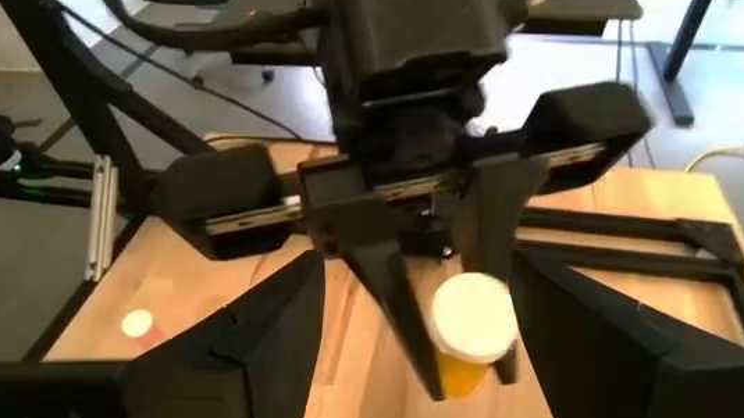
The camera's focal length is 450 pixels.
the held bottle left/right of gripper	right
